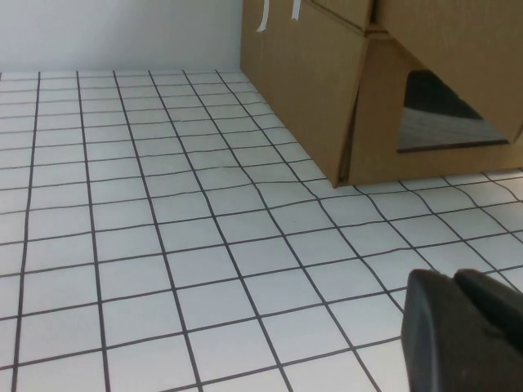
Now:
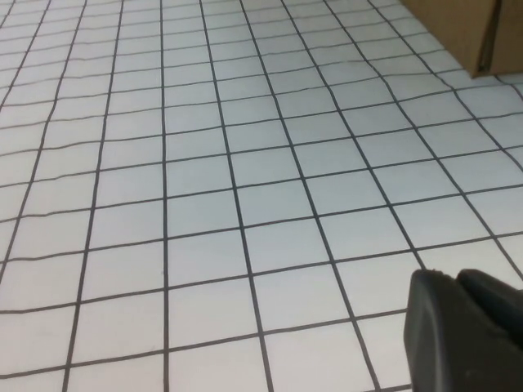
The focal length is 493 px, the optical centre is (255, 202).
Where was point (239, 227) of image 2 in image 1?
[101, 348]
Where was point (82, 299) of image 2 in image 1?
out of view
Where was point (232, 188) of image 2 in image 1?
[97, 302]
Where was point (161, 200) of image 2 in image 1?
[15, 318]
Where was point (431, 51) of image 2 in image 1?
[299, 160]
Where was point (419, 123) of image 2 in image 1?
[287, 231]
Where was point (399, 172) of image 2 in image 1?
[268, 281]
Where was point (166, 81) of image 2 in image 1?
[34, 180]
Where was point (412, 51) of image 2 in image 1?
[282, 159]
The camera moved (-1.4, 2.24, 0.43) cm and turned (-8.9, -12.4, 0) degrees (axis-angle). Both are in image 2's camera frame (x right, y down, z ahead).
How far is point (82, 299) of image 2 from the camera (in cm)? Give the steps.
Match in image 1: out of view, so can't triangulate
Depth by eye ~ 27.3 cm
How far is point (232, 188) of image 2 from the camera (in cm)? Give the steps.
Match in image 1: (97, 302)
Lens distortion: small
With the camera's turn undone = (97, 302) rotated by (8.9, 12.4, 0) degrees = (211, 221)
Disparity in y = 221 - 188 = 33 px
Pixels from centre = 221 - 202 = 19 px
Depth = (focal length * move down - pixels from centre * move ahead) / disparity = (493 * 2.24 - 19 * 0.43) / 33 = (1104.32 - 8.17) / 33 = 1096.15 / 33 = 33.2 cm
